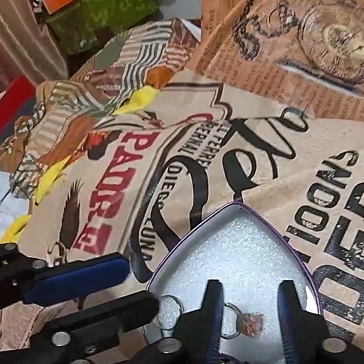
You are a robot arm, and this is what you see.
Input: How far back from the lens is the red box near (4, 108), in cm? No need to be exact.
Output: 94 centimeters.
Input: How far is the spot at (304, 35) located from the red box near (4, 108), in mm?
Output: 1032 millimeters.
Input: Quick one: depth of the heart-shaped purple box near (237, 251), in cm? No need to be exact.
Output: 16 centimeters.
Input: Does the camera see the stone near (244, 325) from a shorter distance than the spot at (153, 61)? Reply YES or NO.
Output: YES.
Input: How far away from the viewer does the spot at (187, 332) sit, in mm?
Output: 84 millimeters.
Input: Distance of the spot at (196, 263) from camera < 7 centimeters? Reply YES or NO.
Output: NO.
